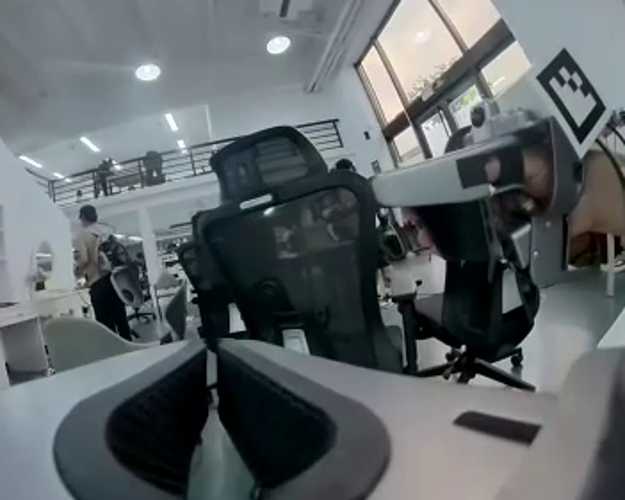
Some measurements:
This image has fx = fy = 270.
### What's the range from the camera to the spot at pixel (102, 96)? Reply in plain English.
The spot at pixel (102, 96) lies at roughly 420.5 centimeters from the camera.

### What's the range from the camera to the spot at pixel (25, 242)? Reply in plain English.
The spot at pixel (25, 242) lies at roughly 201.8 centimeters from the camera.

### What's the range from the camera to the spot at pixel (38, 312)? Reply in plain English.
The spot at pixel (38, 312) lies at roughly 187.8 centimeters from the camera.

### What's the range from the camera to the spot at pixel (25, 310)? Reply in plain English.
The spot at pixel (25, 310) lies at roughly 153.6 centimeters from the camera.

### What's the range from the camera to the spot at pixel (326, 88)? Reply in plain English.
The spot at pixel (326, 88) lies at roughly 628.6 centimeters from the camera.

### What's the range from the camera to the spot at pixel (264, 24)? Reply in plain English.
The spot at pixel (264, 24) lies at roughly 430.9 centimeters from the camera.

